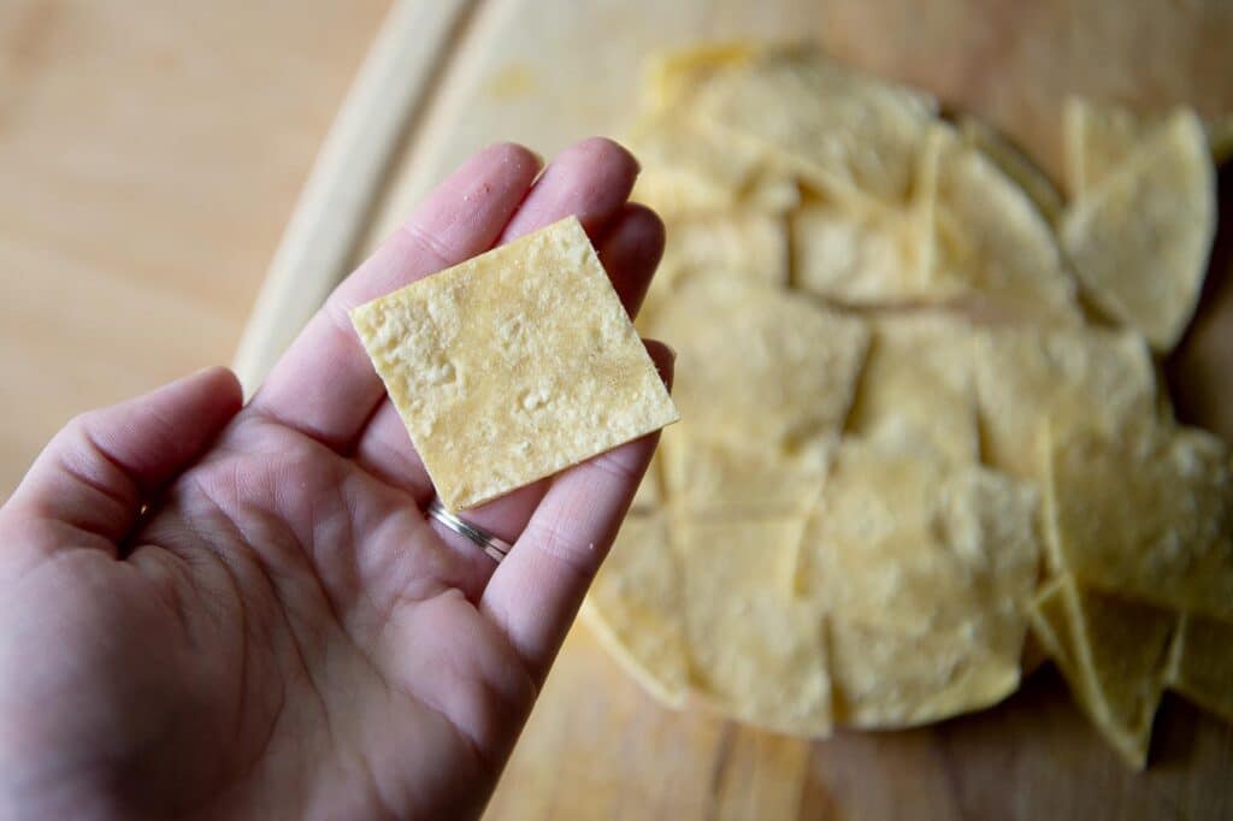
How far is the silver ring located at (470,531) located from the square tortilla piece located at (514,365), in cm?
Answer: The distance separating the silver ring located at (470,531) and the square tortilla piece located at (514,365) is roughly 3.5 cm.
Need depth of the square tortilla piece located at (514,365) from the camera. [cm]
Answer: From the lens, the square tortilla piece located at (514,365) is about 26.9 cm away.
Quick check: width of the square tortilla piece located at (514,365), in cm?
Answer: The estimated width of the square tortilla piece located at (514,365) is 4.5 cm.
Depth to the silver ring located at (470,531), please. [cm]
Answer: The z-distance from the camera to the silver ring located at (470,531) is 27.8 cm.
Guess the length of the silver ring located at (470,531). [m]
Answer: The longest measurement of the silver ring located at (470,531) is around 0.018 m.
